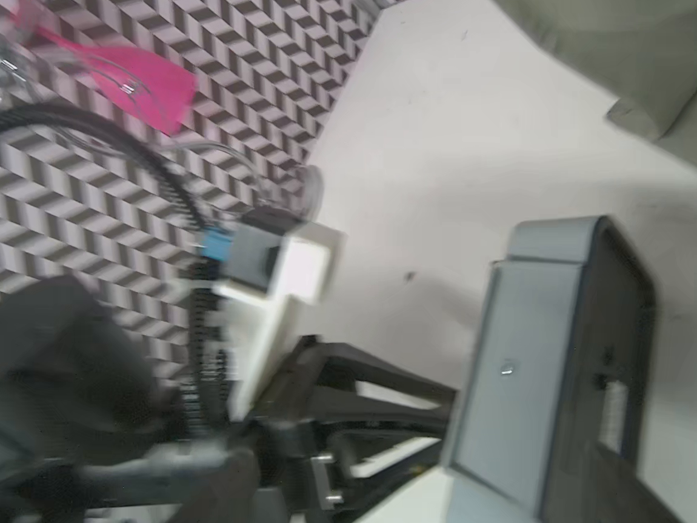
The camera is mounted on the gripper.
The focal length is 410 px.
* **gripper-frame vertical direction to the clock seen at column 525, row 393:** down
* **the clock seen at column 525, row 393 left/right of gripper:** right
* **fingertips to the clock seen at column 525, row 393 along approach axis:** 5.4 centimeters
